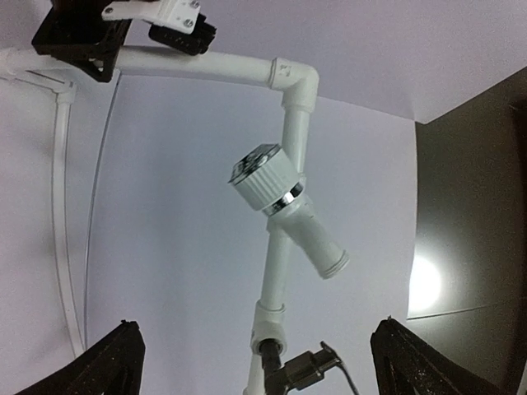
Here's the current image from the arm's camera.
Straight-line range from the fingertips to the black faucet at [317, 372]: 15.4 cm.
